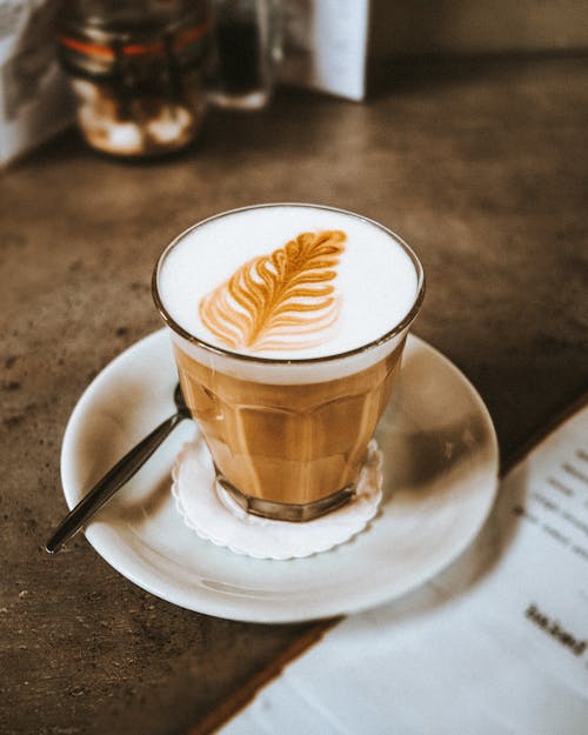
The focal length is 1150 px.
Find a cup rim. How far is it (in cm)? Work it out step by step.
Position in the image: (288, 360)
Edge pixels: (152, 292), (422, 294)
Apparent size = sqrt((422 - 152)^2 + (294 - 292)^2) = 270 px
Real size ≈ 8.9 cm
Distance = focal length * real size / apparent size = 1150 * 8.9 / 270 = 37.9 cm
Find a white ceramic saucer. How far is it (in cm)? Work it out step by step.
Position in the image: (319, 583)
Edge pixels: (65, 495), (492, 495)
Apparent size = 492 - 65 = 427 px
Real size ≈ 15.1 cm
Distance = focal length * real size / apparent size = 1150 * 15.1 / 427 = 40.7 cm
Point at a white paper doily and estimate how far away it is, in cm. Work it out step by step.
Position in the image: (261, 530)
Edge pixels: (176, 502), (369, 519)
Apparent size = sqrt((369 - 176)^2 + (519 - 502)^2) = 194 px
Real size ≈ 6.9 cm
Distance = focal length * real size / apparent size = 1150 * 6.9 / 194 = 40.9 cm
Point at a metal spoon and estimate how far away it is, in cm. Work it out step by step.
Position in the image: (117, 476)
Edge pixels: (47, 550), (185, 401)
Apparent size = sqrt((185 - 47)^2 + (550 - 401)^2) = 203 px
Real size ≈ 7.1 cm
Distance = focal length * real size / apparent size = 1150 * 7.1 / 203 = 40.2 cm
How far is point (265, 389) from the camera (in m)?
0.376
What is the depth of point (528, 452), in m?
0.439
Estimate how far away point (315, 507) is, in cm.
42.8
